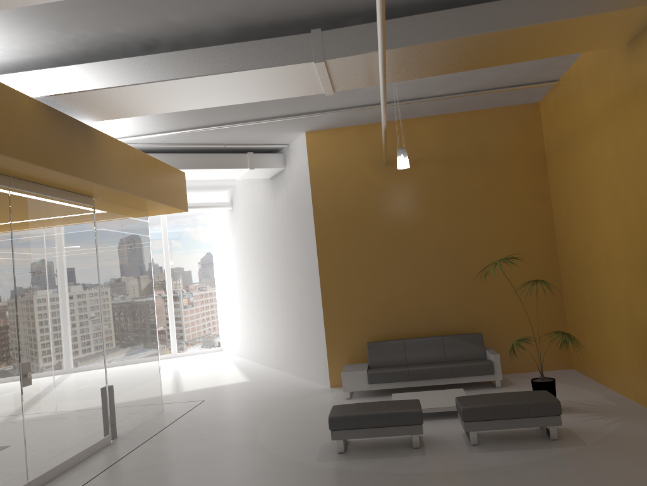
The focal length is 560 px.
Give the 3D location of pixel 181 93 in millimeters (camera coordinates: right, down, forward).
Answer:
(-1545, -1621, 6078)

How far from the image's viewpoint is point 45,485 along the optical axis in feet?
19.5

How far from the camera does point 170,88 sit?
5917 millimetres

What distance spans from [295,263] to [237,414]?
335 cm

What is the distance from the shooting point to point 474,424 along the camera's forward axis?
584cm

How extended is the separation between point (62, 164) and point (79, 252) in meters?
1.50

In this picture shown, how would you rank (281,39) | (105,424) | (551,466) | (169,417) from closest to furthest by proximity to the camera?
(551,466), (281,39), (105,424), (169,417)

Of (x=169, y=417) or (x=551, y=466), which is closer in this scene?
(x=551, y=466)

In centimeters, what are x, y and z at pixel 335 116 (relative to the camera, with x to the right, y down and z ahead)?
(20, -207, 916)

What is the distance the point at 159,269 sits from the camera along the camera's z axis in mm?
16554

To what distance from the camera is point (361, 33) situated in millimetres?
5474

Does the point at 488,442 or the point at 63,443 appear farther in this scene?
the point at 63,443

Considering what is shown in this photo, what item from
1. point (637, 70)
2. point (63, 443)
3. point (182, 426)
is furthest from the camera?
point (182, 426)

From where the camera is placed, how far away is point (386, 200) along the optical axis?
9.74 metres

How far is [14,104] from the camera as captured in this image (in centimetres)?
536

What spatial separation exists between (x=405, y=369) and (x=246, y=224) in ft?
21.5

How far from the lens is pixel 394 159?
32.0 feet

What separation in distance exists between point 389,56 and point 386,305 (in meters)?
5.01

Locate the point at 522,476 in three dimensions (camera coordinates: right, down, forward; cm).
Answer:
(173, 204, 489)

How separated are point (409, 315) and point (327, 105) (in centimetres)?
375

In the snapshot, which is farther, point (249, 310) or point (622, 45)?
point (249, 310)

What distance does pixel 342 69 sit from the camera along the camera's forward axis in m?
5.80

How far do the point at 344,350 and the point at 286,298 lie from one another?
220 centimetres
